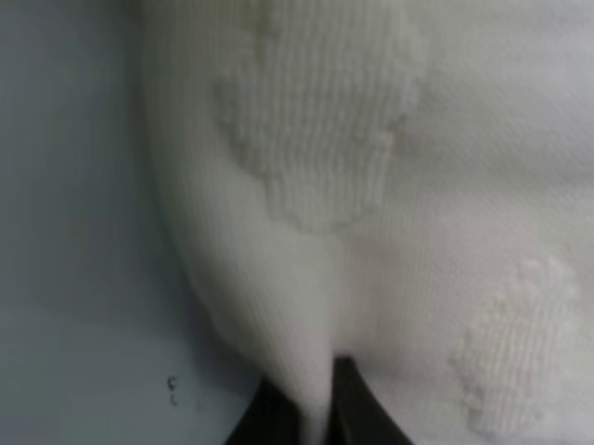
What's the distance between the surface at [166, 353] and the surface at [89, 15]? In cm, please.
approx 7 centimeters
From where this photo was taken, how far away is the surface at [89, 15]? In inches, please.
4 inches.
